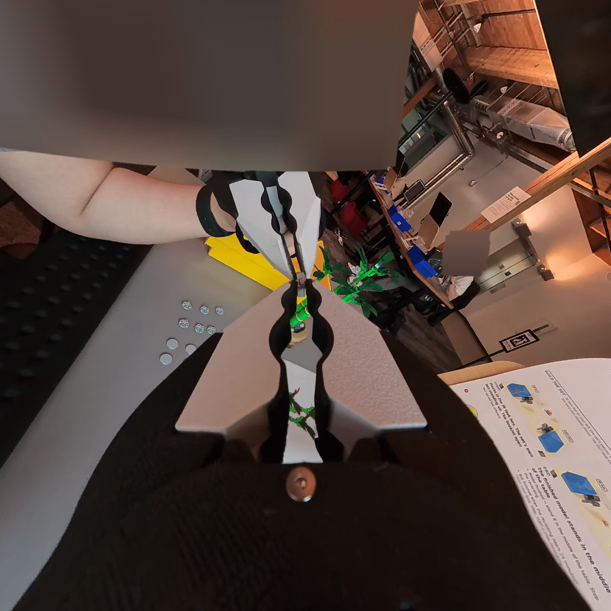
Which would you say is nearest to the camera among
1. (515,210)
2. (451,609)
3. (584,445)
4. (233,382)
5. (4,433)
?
(451,609)

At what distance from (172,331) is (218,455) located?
38.9 centimetres

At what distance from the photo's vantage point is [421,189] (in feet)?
12.853

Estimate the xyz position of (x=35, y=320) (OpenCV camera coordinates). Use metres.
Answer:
(-0.292, 0.016, 0.277)

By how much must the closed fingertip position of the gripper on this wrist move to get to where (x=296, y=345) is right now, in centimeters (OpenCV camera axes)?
(-1.8, 10.5, 43.4)

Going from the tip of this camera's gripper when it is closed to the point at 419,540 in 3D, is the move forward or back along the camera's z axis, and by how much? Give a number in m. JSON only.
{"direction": "back", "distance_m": 0.110}

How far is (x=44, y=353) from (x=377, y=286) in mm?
454

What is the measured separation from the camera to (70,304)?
12.08 inches

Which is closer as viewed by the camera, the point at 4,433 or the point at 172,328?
the point at 4,433

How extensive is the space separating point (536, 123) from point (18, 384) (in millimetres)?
5427

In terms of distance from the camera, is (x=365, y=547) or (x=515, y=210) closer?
(x=365, y=547)

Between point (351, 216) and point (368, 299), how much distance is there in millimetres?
1570

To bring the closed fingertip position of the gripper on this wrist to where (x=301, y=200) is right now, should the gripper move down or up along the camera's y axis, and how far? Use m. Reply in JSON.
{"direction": "up", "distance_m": 0.062}

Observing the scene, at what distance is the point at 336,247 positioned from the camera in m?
3.309

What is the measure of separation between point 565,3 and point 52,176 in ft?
10.953

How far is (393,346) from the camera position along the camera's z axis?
8.9cm

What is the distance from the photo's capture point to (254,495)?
4.9 cm

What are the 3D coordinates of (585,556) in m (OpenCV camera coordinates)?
(0.333, 0.299, 0.305)

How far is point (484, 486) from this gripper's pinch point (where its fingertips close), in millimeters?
119

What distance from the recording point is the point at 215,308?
0.484 meters

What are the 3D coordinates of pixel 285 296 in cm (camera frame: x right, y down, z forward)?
(-0.9, -0.4, 11.9)

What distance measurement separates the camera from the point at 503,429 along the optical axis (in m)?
0.414

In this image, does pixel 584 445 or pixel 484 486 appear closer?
pixel 484 486

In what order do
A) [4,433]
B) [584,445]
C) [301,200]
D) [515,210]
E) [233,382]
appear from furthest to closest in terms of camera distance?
1. [515,210]
2. [584,445]
3. [4,433]
4. [301,200]
5. [233,382]

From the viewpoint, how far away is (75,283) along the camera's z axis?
0.323 metres

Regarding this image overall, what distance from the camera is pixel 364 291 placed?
309.5 centimetres

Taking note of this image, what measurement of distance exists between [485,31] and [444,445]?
7419mm
